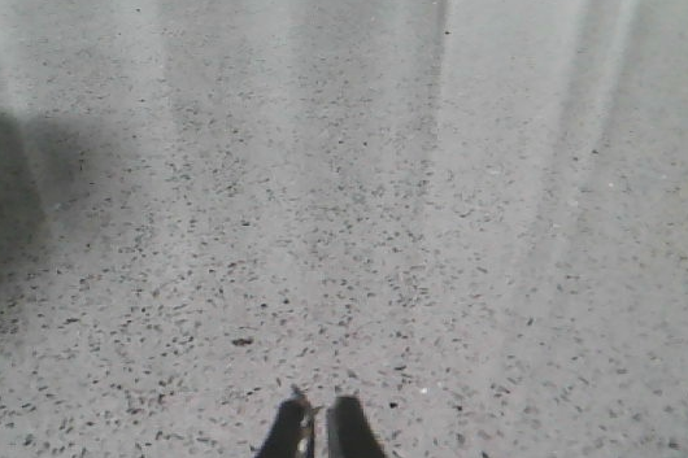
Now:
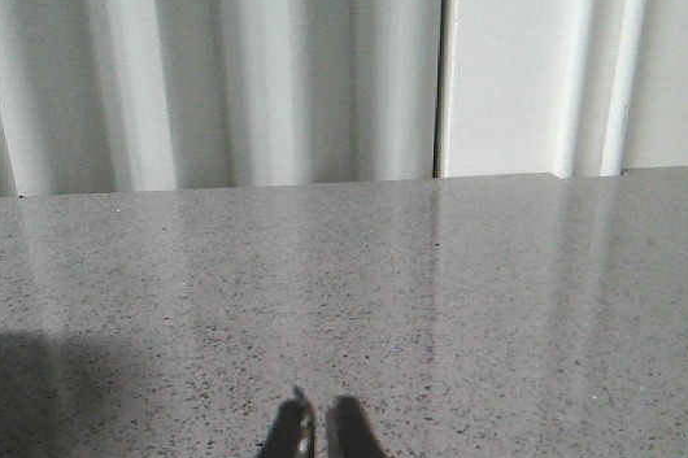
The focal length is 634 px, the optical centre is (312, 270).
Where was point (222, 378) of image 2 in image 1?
[205, 160]
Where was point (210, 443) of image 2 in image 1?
[192, 221]
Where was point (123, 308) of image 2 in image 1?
[94, 88]
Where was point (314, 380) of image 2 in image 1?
[306, 165]
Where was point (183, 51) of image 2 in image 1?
out of view
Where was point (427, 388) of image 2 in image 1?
[430, 174]
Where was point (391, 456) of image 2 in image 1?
[388, 237]
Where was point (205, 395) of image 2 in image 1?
[186, 176]
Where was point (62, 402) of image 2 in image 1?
[29, 179]
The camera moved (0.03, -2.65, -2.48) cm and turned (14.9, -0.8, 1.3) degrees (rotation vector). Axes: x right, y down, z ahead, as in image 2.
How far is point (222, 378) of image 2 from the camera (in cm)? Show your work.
Match in image 1: (205, 160)
Lens distortion: small
Without the rotation = (205, 160) rotated by (-14.9, 0.8, -1.3) degrees = (215, 328)
Shift in y = 328 - 378 = -50 px
Pixels from centre = 328 - 270 = 58 px
Depth = (focal length · move down - pixels from centre · move ahead) / shift = (634 · (-2.65) - 58 · (-2.48)) / (-50) = (-1680.1 - (-143.84)) / (-50) = -1536.26 / (-50) = 30.7 cm
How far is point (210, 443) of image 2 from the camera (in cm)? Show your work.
Match in image 1: (192, 221)
Lens distortion: small
Without the rotation = (192, 221) rotated by (-14.9, 0.8, -1.3) degrees = (200, 390)
Shift in y = 390 - 443 = -53 px
Pixels from centre = 390 - 270 = 120 px
Depth = (focal length · move down - pixels from centre · move ahead) / shift = (634 · (-2.65) - 120 · (-2.48)) / (-53) = (-1680.1 - (-297.6)) / (-53) = -1382.5 / (-53) = 26.1 cm
